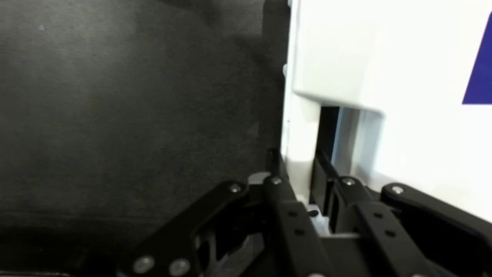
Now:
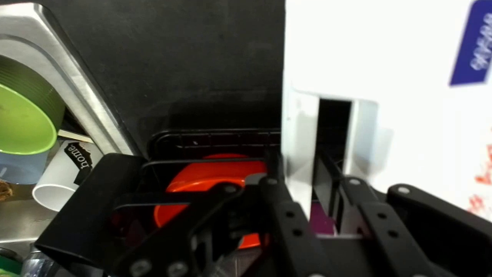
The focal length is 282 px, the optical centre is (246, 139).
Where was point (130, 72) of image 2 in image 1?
out of view
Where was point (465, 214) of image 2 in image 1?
on the gripper
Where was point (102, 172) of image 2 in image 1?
out of view
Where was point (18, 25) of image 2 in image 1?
out of view
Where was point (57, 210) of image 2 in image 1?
out of view
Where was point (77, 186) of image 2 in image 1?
out of view
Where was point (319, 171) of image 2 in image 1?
on the gripper
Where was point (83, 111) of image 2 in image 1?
out of view
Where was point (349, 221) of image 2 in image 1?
on the gripper
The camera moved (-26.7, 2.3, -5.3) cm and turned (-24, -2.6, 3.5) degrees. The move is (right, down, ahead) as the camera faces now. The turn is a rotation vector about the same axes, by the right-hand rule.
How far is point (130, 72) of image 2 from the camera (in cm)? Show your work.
Same point in image 1: out of view, so can't triangulate
Depth ≈ 26.4 cm
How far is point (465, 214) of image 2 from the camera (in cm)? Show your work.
Same point in image 1: it moves with the camera, so can't triangulate
Depth ≈ 10.4 cm
